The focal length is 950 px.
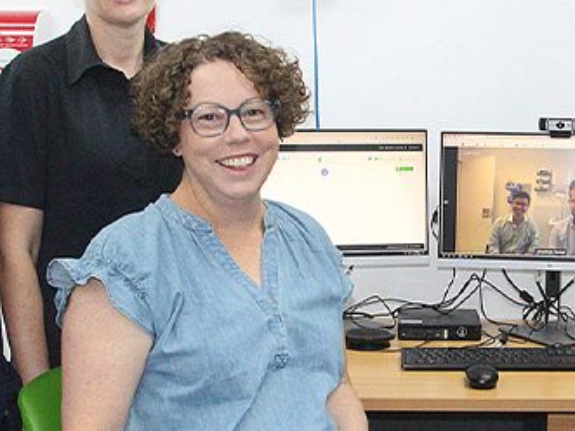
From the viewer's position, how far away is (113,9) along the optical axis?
6.23ft

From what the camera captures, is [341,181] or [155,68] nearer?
[155,68]

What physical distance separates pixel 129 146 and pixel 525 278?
1300 mm

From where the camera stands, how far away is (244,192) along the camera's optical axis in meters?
1.55

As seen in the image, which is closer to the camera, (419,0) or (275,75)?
(275,75)

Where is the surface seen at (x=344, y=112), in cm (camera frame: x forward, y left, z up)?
(274, -17, 30)

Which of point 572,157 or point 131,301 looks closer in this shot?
point 131,301

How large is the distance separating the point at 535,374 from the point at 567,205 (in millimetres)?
504

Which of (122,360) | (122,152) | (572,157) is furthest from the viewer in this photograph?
(572,157)

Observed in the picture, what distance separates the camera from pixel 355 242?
98.9 inches

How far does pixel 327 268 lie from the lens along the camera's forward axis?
1.68 m

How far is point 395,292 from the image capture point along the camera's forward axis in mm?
2764

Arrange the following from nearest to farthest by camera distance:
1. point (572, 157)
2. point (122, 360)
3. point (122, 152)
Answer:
point (122, 360) → point (122, 152) → point (572, 157)

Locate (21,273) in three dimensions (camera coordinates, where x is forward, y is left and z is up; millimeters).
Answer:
(1830, 472, -105)

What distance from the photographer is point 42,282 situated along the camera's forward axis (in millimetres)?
1956

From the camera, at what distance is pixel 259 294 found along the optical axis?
1561mm

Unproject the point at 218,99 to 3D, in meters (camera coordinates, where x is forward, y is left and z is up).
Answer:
(1.55, 0.11, 0.18)

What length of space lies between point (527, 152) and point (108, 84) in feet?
3.56

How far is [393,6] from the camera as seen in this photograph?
270cm

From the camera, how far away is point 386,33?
271 centimetres

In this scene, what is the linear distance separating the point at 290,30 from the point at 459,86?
505 mm

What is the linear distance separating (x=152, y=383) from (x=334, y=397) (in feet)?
1.19

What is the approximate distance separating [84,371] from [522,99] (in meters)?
1.65
